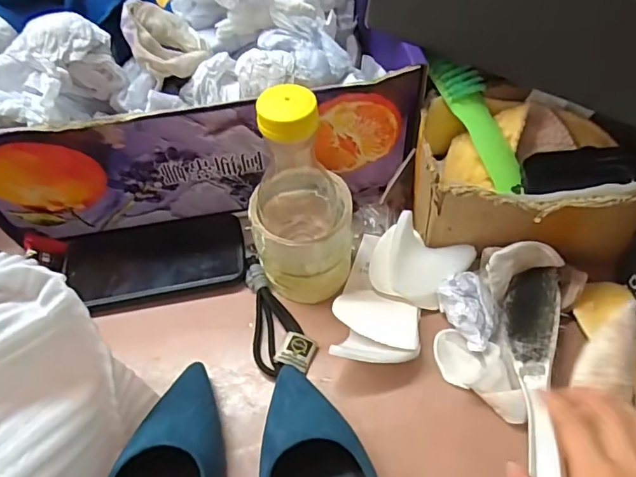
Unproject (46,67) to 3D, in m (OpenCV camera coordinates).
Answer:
(-0.214, -0.136, 0.407)

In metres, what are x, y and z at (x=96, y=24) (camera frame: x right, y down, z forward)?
(-0.187, -0.181, 0.434)

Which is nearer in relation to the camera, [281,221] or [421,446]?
[421,446]

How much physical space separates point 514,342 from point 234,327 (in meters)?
0.232

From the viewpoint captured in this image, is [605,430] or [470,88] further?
[470,88]

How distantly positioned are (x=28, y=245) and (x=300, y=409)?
1.044 ft

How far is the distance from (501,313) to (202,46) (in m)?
0.360

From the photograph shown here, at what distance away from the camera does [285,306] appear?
452 mm

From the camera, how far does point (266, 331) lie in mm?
439

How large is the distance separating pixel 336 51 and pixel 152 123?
0.587 feet

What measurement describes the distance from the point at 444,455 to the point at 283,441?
0.393 ft

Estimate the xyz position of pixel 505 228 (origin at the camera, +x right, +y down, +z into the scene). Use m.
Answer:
(0.160, -0.009, 0.421)

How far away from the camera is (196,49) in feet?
1.540

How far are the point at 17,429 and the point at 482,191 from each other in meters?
0.357

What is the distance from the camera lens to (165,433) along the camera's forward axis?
1.134ft

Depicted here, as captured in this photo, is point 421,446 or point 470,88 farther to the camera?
point 470,88

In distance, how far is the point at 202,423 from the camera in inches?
14.34

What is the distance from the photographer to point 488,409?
38.4 centimetres

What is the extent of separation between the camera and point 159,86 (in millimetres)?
450

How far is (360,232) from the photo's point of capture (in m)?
0.502

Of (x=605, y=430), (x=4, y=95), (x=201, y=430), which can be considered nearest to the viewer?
(x=605, y=430)

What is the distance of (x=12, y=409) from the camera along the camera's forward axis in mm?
331

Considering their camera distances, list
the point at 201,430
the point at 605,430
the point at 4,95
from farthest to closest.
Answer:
the point at 4,95, the point at 201,430, the point at 605,430
